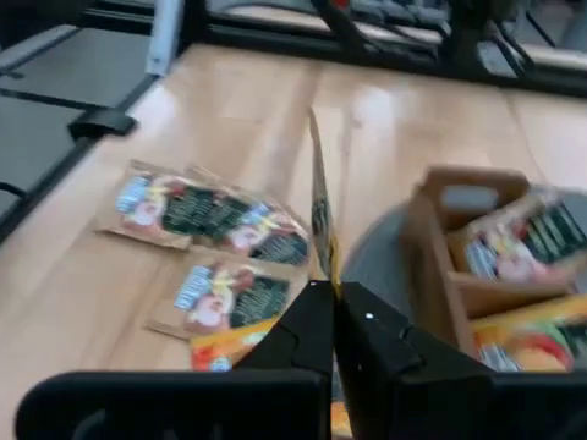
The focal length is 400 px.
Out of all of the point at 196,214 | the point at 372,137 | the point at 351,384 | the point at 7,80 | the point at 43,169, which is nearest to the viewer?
the point at 351,384

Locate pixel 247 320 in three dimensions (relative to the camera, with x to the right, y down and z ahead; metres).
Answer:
(-0.027, 0.061, 0.239)

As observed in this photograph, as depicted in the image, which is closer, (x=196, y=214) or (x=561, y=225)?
(x=561, y=225)

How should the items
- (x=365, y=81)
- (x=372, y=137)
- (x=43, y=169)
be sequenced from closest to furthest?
(x=43, y=169), (x=372, y=137), (x=365, y=81)

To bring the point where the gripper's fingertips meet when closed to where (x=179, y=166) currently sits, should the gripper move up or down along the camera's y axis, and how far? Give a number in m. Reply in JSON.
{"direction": "up", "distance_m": 0.066}

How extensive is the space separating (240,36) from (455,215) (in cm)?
39.6

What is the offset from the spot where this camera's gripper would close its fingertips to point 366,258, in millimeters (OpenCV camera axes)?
(42, 9, 178)

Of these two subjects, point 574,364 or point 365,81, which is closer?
point 574,364

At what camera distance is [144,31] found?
0.548 metres

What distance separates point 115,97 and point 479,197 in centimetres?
37.3

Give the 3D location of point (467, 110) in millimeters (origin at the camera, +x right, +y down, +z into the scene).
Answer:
(204, -128, 466)

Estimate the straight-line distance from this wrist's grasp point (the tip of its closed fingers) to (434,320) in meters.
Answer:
0.141

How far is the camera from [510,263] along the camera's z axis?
0.243 metres

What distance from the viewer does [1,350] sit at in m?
0.220

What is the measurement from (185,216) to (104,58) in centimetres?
243.0

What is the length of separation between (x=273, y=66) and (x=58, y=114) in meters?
1.719

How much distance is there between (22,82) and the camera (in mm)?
2024

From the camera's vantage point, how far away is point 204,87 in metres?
0.459

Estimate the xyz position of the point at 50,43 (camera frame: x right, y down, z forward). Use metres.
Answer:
(-1.454, -1.058, 2.372)

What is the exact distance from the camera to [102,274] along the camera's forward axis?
0.858 ft

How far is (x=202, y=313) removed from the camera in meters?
0.241

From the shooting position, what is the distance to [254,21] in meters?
0.568

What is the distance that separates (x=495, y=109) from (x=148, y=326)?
17.70 inches

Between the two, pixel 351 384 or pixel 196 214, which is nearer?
pixel 351 384

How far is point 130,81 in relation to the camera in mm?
456

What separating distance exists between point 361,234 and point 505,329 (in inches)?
4.77

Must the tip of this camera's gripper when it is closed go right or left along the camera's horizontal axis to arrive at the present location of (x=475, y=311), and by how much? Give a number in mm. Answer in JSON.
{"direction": "right", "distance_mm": 95}
